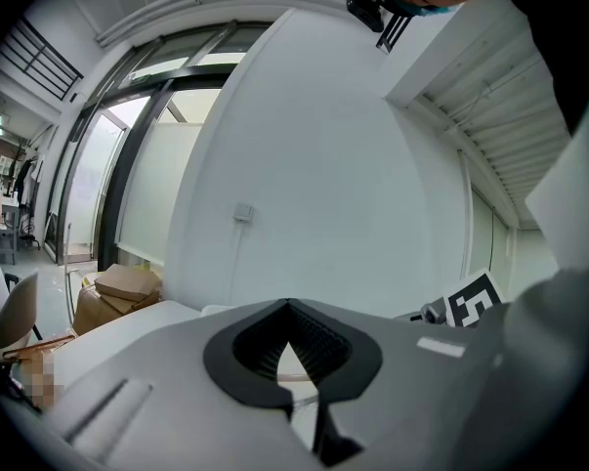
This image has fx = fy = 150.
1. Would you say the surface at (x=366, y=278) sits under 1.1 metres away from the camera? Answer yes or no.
yes
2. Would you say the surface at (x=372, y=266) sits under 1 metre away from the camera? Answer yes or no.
yes
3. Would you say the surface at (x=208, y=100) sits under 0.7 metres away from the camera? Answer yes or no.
no
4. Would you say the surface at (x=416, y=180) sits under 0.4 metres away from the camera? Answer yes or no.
no
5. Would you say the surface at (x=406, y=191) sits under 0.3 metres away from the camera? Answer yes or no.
no
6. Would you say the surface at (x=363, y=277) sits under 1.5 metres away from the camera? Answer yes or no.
yes
